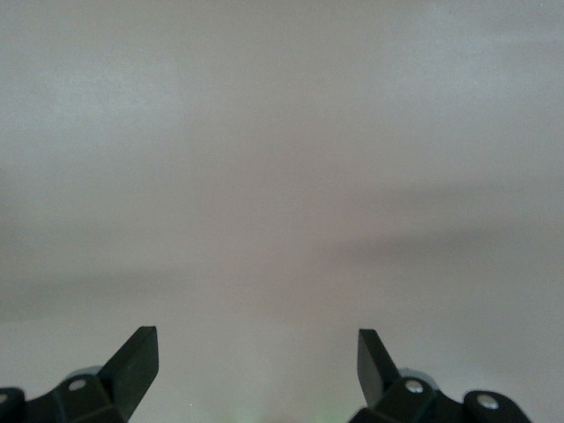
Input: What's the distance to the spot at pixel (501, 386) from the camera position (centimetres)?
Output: 59.1
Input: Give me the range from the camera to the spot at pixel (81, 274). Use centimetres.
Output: 53.7
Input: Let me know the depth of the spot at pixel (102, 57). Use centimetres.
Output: 46.9
